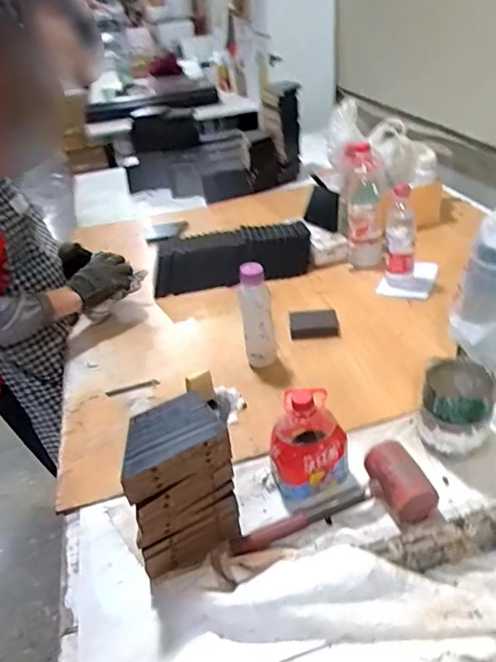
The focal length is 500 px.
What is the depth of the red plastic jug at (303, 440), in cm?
71.6
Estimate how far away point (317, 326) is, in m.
1.032
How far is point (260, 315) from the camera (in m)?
0.900
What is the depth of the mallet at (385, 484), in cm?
66.1
